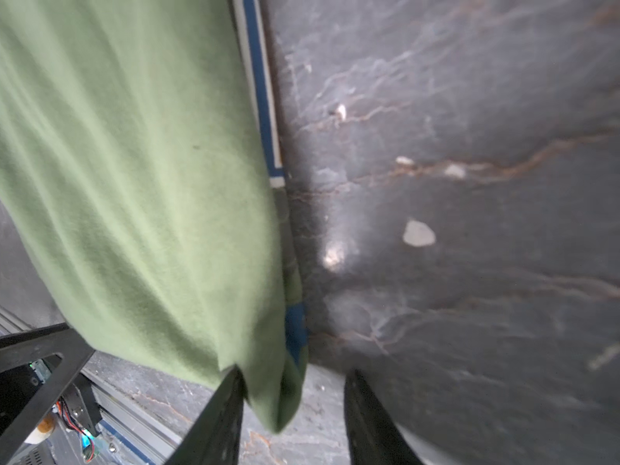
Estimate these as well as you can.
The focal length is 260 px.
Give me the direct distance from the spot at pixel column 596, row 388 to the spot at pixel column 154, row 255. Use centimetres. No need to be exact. approx. 13 centimetres
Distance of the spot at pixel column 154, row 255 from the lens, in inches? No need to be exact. approx. 4 inches
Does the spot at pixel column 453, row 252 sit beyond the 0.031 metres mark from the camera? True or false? true
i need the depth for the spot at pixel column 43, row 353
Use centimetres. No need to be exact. approx. 15 centimetres
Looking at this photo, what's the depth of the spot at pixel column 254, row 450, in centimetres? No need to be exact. approx. 14 centimetres
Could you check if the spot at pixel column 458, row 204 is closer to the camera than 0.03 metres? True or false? false
